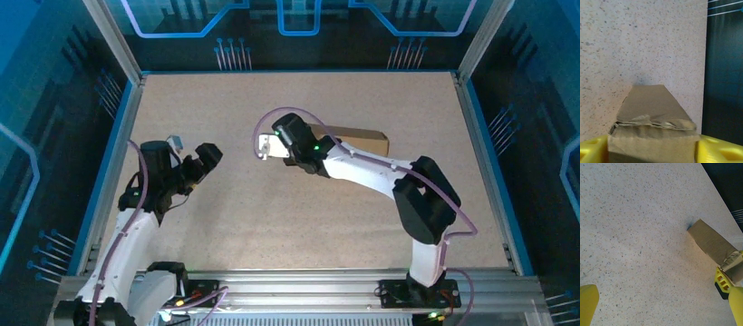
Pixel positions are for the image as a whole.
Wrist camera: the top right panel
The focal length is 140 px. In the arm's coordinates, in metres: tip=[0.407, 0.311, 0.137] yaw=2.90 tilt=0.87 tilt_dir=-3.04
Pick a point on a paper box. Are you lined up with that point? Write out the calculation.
Paper box: at (651, 109)
Spot straight below the gripper: (652, 141)
Gap right in the image ≈ 0.010 m
Gap up in the image ≈ 0.018 m
Image right, in the arm's axes = (cos(yaw), sin(yaw)) = (cos(2.90), sin(2.90)) = (-0.971, 0.239)
Image up, in the arm's axes = (-sin(yaw), cos(yaw)) = (-0.239, -0.971)
Move = gap right * image right + gap up * image up = 0.010 * (-0.971, 0.239) + 0.018 * (-0.239, -0.971) = (-0.014, -0.015) m
Goal = tip + move = (0.407, 0.311) + (-0.014, -0.015) = (0.393, 0.296) m
Length of the move = sqrt((-0.014)^2 + (-0.015)^2) = 0.021 m
Lined up (within 0.02 m)? 0.021 >= 0.02, so no
